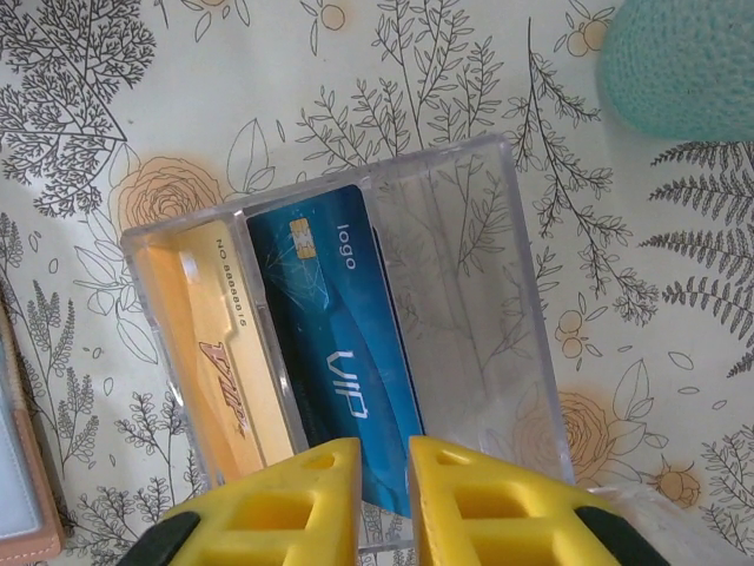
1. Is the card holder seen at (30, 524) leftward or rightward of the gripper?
Left.
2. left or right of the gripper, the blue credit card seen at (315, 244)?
Left.
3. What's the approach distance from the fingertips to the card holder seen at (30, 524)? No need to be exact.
5 centimetres.
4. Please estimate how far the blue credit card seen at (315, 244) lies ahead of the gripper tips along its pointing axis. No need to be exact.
5 centimetres.
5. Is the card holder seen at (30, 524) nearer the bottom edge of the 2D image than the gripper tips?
Yes.
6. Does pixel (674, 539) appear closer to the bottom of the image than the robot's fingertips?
Yes.
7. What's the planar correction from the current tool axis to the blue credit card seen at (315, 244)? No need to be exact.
Left by 2 centimetres, up by 3 centimetres.
